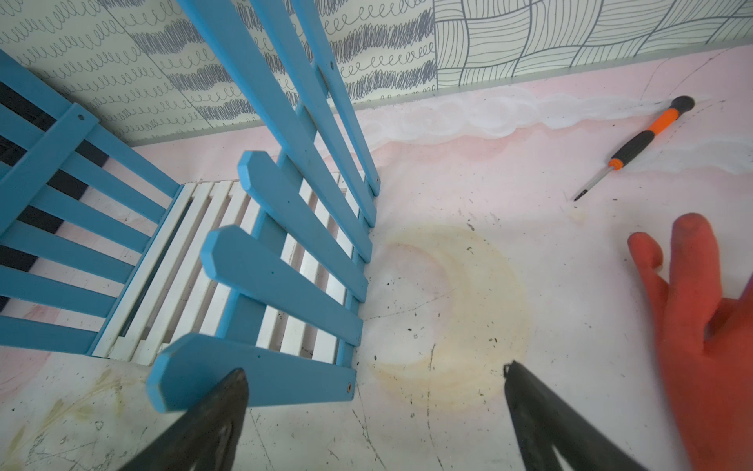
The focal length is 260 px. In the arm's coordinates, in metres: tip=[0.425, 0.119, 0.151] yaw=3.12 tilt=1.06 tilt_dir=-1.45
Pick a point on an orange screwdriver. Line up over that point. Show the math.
Orange screwdriver: at (683, 103)
Going straight down, the gripper lands at: (414, 401)
Error right in the image ≈ 0.267 m
Error up in the image ≈ 0.217 m
Image right, in the arm's axes = (cos(yaw), sin(yaw)) = (cos(3.12), sin(3.12)) = (-1.000, 0.022)
Image up, in the arm's axes = (-sin(yaw), cos(yaw)) = (-0.022, -1.000)
Move = error right * image right + error up * image up = 0.267 * (-1.000, 0.022) + 0.217 * (-0.022, -1.000) = (-0.272, -0.211) m
New position = tip + move = (0.425, 0.119) + (-0.272, -0.211) = (0.153, -0.092) m
Distance to move = sqrt((-0.272)^2 + (-0.211)^2) = 0.344 m
Lined up before moving (within 0.02 m)? 0.344 >= 0.02, so no
